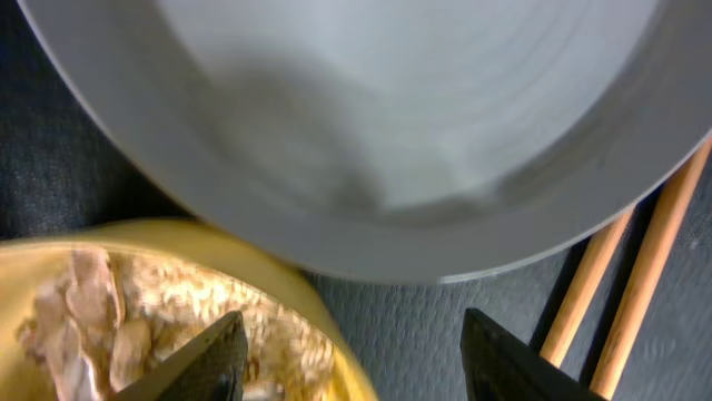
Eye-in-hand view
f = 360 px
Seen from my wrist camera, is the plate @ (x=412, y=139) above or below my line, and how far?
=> Up 4.0 centimeters
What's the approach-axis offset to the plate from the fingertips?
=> 3.9 centimeters
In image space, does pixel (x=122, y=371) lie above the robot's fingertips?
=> No
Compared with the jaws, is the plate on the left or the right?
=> Right
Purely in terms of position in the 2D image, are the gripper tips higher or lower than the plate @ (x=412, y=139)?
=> Lower
